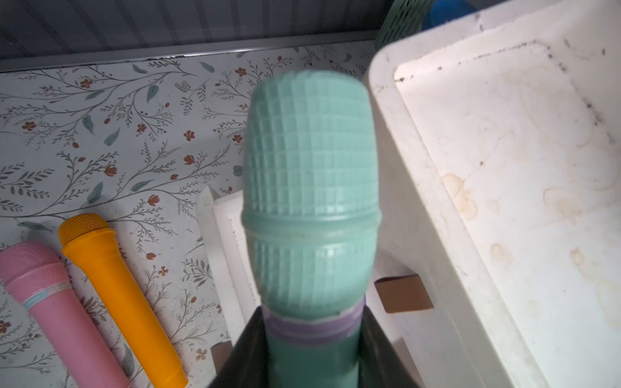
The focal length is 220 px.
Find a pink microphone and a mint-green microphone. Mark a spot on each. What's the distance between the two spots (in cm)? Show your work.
Pink microphone: at (61, 316), depth ≈ 24.4 cm
Mint-green microphone: at (311, 199), depth ≈ 5.9 cm
Gap across the image ≈ 30.7 cm
Depth gap = 24.4 - 5.9 = 18.5 cm
Straight-line distance = √(gap across the image² + depth gap²) = √(30.7² + 18.5²) = 35.8 cm
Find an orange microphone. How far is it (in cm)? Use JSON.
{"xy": [89, 241], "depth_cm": 25.5}
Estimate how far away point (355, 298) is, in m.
0.07
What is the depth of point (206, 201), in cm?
19.4
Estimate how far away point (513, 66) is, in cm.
16.5
